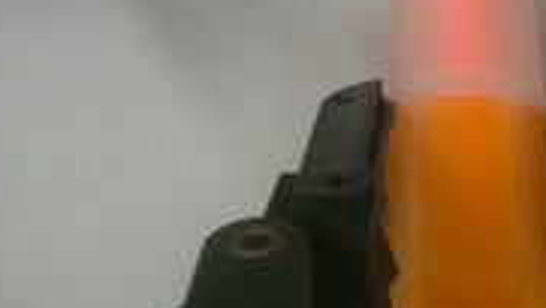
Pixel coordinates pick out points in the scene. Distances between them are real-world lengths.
- distance between the point at (x=342, y=134) and the point at (x=472, y=215): 2 cm
- Euclidean distance the point at (x=336, y=7) to the point at (x=239, y=267): 12 cm
- the point at (x=342, y=134) distance from lens: 8 cm
- the point at (x=239, y=267) depth value: 7 cm
